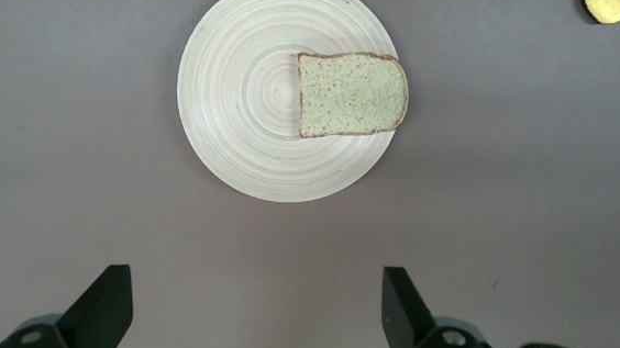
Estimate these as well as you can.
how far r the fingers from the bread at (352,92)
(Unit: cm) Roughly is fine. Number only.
43
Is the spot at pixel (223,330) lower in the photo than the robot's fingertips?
yes
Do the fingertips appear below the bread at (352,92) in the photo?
yes
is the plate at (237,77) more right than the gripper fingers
no
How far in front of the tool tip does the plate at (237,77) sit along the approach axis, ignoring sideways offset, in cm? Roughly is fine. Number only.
44
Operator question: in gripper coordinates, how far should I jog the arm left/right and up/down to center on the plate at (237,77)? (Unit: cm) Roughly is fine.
left by 5 / up by 10
